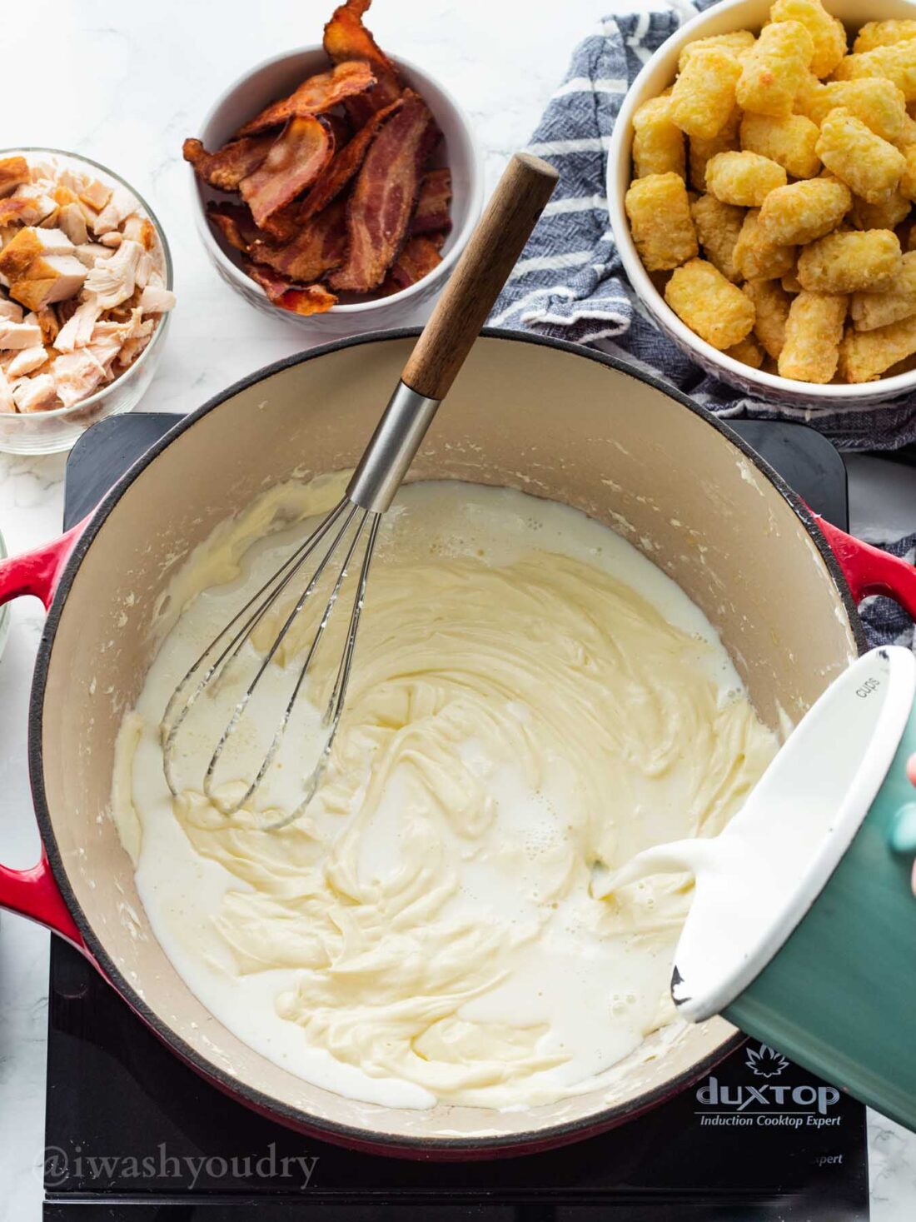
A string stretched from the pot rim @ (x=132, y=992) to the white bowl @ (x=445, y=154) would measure 34.9 cm.
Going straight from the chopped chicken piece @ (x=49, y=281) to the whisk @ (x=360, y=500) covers 16.5 cm.
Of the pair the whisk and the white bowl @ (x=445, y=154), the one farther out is the white bowl.
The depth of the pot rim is 60.0 cm.
